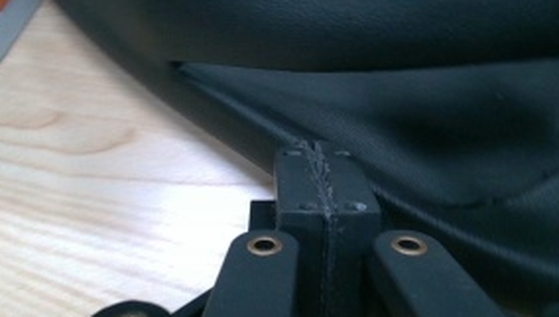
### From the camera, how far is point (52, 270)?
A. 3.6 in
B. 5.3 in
B

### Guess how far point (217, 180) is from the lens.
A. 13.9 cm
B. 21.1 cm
A

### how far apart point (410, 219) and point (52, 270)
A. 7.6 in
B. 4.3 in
B

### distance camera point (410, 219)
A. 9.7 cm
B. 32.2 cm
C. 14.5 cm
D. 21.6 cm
A

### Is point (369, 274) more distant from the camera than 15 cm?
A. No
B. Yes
A

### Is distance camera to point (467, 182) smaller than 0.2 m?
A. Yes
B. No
A

